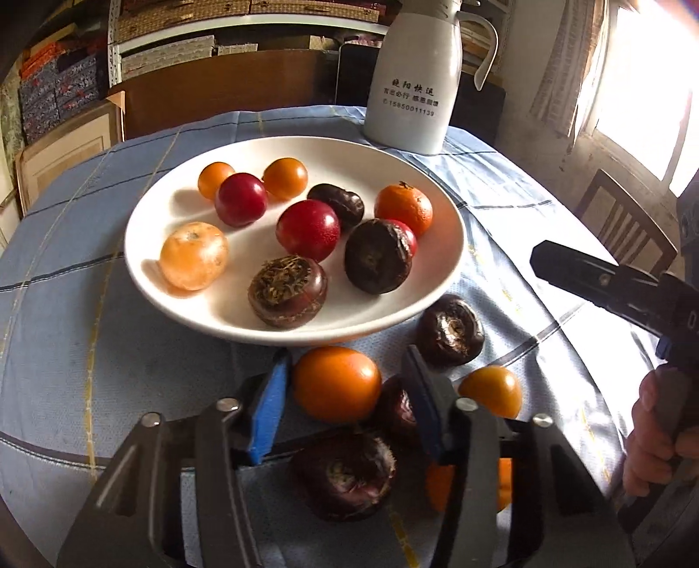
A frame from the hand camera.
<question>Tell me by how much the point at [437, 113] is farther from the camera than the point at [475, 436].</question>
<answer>26.5 centimetres</answer>
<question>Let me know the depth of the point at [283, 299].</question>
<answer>12.5 centimetres</answer>
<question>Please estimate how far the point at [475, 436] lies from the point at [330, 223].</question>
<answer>13.3 centimetres</answer>
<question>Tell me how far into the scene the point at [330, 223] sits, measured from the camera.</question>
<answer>15.7 centimetres</answer>
